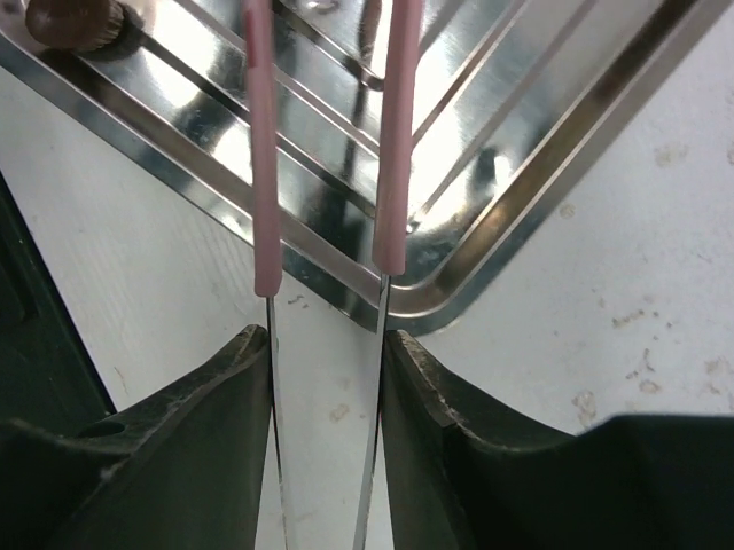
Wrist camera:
* **the point at 187,136 z-depth (cm):** 22
* **depth order the point at 428,511 vs the point at 64,230 - farther:** point at 64,230
* **the point at 288,347 observed depth (cm):** 24
